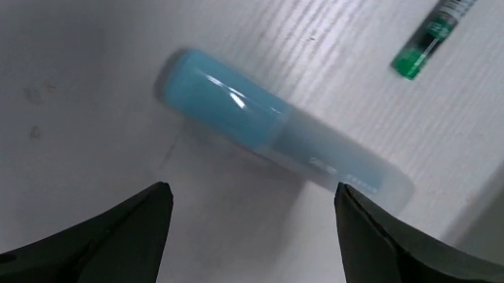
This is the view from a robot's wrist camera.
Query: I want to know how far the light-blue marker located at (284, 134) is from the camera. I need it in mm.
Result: About 161 mm from the camera.
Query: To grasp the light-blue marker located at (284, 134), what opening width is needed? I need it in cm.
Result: Around 2.5 cm across.
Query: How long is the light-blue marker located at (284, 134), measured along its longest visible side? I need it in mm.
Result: Maybe 128 mm.
